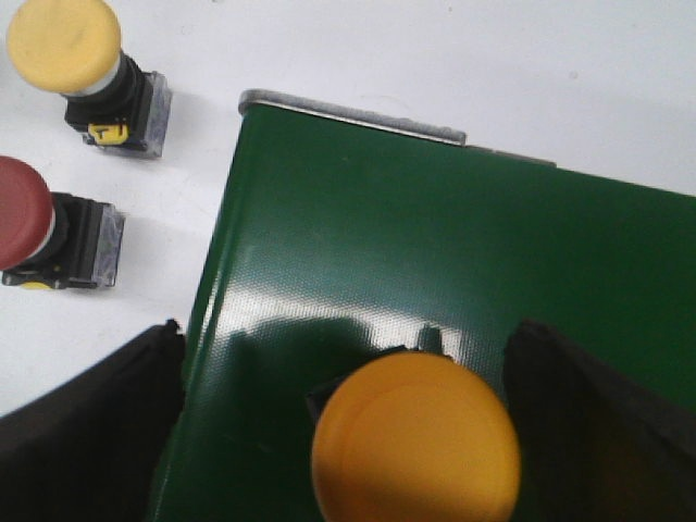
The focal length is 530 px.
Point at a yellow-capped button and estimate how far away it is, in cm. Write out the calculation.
Position in the image: (63, 42)
Opposite edges: (8, 46), (120, 46)
Span in the image = 120 − 8 = 112 px
Real span ≈ 3.7 cm
Distance = focal length × real span ÷ span in the image = 530 × 3.7 ÷ 112 = 17.5 cm
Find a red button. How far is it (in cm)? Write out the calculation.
Position in the image: (25, 195)
Opposite edges: (26, 164), (26, 258)
Span in the image = 258 − 164 = 94 px
Real span ≈ 3.0 cm
Distance = focal length × real span ÷ span in the image = 530 × 3.0 ÷ 94 = 16.9 cm
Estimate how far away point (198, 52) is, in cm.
26.3
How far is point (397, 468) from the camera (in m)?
0.094
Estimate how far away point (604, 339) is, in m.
0.176
